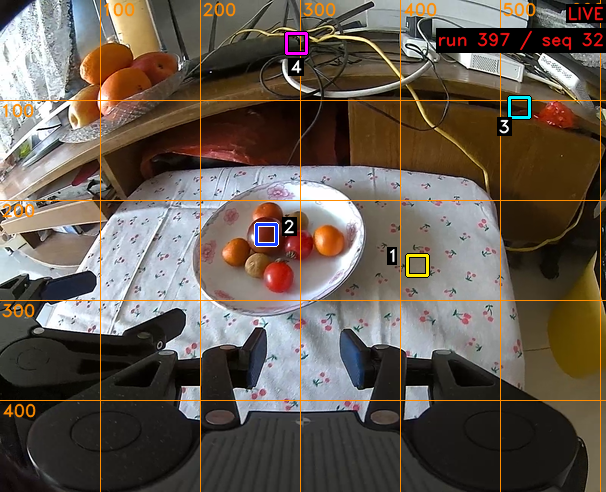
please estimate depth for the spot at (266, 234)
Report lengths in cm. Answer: approximately 27.9 centimetres
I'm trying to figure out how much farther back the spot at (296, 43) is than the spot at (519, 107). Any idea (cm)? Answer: approximately 9.7 centimetres
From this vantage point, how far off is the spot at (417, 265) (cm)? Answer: approximately 27.5 centimetres
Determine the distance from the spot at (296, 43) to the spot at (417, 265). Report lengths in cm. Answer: approximately 38.6 centimetres
